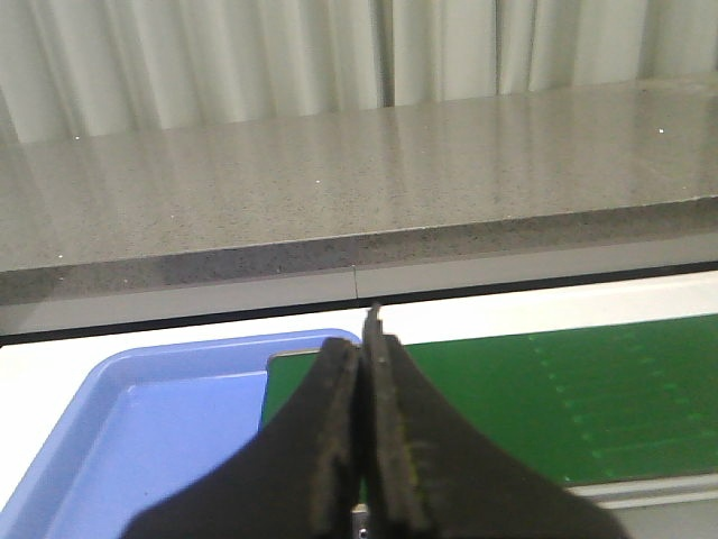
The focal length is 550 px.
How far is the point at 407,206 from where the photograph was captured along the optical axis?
661 millimetres

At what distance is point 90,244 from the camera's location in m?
0.647

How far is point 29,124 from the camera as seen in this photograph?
3.770 ft

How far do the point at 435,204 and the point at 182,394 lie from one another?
347 mm

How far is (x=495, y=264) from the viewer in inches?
24.62

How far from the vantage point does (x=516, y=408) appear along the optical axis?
0.381 meters

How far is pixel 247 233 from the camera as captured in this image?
63.3 cm

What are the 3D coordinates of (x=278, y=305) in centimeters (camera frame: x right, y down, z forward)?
(-9.5, 7.2, 64.3)

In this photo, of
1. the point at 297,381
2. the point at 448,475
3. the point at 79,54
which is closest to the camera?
the point at 448,475

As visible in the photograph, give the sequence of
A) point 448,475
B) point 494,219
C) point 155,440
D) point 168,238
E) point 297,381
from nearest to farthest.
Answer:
1. point 448,475
2. point 297,381
3. point 155,440
4. point 494,219
5. point 168,238

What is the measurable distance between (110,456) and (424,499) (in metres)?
0.481

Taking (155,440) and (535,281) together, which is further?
(535,281)

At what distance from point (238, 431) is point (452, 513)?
45.2 cm

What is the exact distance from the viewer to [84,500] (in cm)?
42.7

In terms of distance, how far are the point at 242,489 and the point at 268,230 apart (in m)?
0.574

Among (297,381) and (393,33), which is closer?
(297,381)

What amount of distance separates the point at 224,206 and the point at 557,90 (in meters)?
0.765

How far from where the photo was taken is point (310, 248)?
0.604 metres

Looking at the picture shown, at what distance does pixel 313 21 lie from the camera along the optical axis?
3.561ft

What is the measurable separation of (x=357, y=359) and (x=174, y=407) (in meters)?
0.457

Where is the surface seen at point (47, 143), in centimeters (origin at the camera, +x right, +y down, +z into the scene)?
(-65.8, -21.4, 116.9)

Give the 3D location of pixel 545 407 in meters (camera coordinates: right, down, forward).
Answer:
(0.127, 0.111, 0.379)

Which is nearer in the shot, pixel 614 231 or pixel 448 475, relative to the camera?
pixel 448 475
